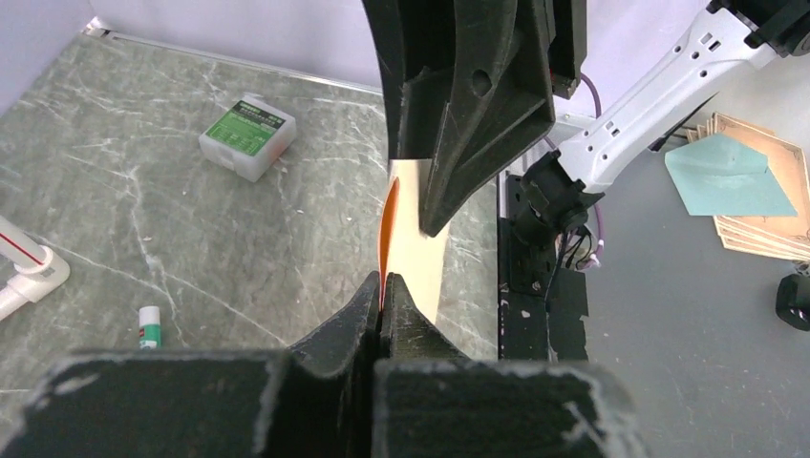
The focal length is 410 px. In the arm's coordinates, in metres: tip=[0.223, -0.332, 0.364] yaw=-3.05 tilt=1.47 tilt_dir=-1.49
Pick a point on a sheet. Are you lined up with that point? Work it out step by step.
Sheet: at (420, 239)
Where the gripper would land if lowered vertically: (349, 426)
Error right in the picture: about 0.017 m
Error up in the picture: about 0.035 m
Picture right, in the arm's axes = (cos(yaw), sin(yaw)) = (cos(-3.05), sin(-3.05)) = (-0.996, -0.091)
Picture up, in the arm's axes = (-sin(yaw), cos(yaw)) = (0.091, -0.996)
Move = error right * picture right + error up * picture up = 0.017 * (-0.996, -0.091) + 0.035 * (0.091, -0.996) = (-0.014, -0.036) m
Goal = tip + move = (0.223, -0.332) + (-0.014, -0.036) = (0.209, -0.368) m
Distance to move = sqrt((-0.014)^2 + (-0.036)^2) = 0.039 m
Lined up (within 0.02 m)? 0.039 >= 0.02, so no
